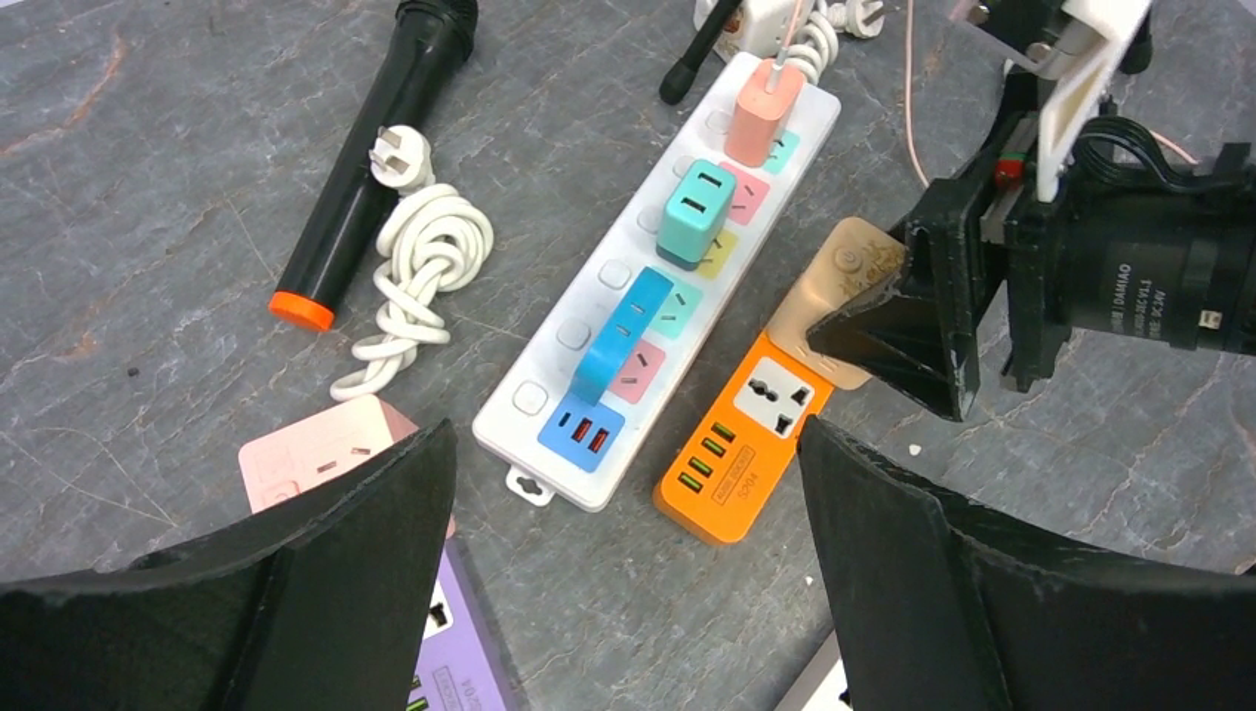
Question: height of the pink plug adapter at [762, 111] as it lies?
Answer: ~2.9 in

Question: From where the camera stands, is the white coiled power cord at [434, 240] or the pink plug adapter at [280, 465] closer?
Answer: The pink plug adapter

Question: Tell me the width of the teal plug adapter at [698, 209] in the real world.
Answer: ~1.2 in

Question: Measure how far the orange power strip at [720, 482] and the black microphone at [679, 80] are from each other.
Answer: ~10.4 in

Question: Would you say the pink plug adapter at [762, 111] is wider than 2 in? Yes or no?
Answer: No

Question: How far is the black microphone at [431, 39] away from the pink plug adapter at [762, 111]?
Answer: ~8.2 in

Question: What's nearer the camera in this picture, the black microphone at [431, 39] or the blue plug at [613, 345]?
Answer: The blue plug

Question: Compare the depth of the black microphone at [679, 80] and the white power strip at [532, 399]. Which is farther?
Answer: The black microphone

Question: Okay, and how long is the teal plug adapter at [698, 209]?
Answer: ~2.2 in

